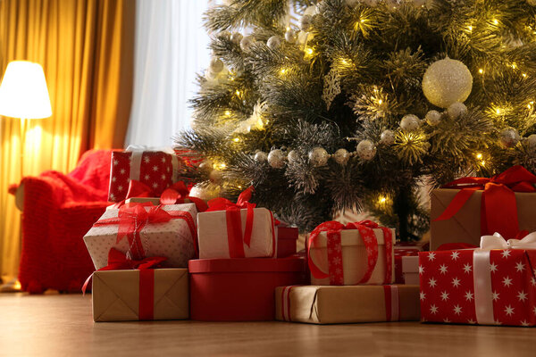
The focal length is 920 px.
What's the z-distance of the gift box lid seen at (247, 265) from the camera in m? Number only.

2.03

Pixel (323, 208) or the brown gift box seen at (343, 304): which one is nearer the camera?

brown gift box seen at (343, 304)

From where this photo was taken, how far away is the red gift box seen at (239, 286) in m? Number only.

2.03

